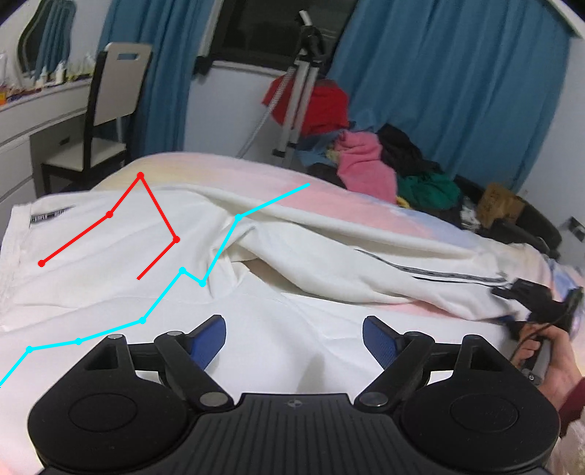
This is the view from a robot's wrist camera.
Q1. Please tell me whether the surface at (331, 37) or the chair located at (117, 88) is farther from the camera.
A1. surface at (331, 37)

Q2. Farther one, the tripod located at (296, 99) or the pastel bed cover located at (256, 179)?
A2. tripod

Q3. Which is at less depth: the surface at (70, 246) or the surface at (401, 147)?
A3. surface at (70, 246)

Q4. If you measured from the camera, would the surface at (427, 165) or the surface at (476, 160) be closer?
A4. surface at (427, 165)

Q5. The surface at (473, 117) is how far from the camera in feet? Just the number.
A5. 4.3

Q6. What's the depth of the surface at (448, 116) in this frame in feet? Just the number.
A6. 4.5

